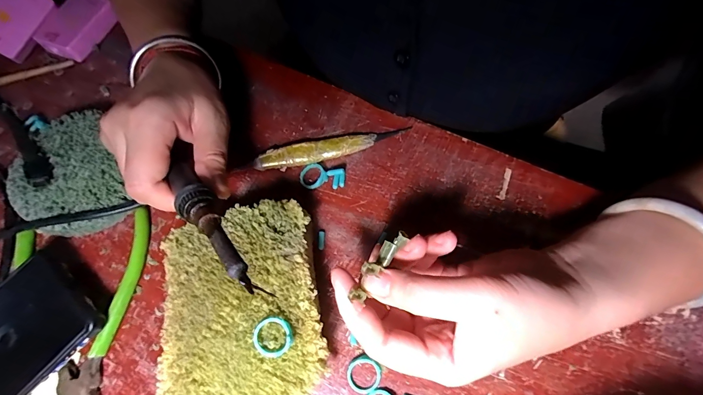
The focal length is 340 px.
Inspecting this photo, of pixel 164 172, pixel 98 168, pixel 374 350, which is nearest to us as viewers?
pixel 374 350

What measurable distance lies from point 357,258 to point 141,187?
14.8cm

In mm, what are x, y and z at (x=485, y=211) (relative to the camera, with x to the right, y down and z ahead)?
(105, 11, 266)

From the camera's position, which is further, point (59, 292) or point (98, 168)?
point (98, 168)

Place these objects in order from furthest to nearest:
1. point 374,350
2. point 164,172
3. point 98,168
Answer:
point 98,168
point 164,172
point 374,350

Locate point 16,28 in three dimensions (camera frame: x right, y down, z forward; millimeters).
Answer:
(-314, -158, 318)

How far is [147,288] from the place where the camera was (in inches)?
9.80

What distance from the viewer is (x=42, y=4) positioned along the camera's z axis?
0.32 meters

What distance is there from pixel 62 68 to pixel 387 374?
1.319ft

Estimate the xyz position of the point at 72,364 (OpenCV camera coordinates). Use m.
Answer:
(-0.184, 0.110, 0.225)

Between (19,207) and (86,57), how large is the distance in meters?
0.17

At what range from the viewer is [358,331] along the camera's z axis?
18.5cm

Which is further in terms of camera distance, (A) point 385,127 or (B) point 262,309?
(A) point 385,127

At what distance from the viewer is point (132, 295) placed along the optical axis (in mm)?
244

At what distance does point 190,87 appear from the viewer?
22.9 cm

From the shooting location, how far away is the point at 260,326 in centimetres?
19.4

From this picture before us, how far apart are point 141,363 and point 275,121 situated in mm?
207

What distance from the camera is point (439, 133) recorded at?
0.29m

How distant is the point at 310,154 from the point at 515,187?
16.7cm

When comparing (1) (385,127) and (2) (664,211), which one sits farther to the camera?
(1) (385,127)

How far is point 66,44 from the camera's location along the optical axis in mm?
318

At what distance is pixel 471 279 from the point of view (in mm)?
164

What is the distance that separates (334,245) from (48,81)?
1.059 feet
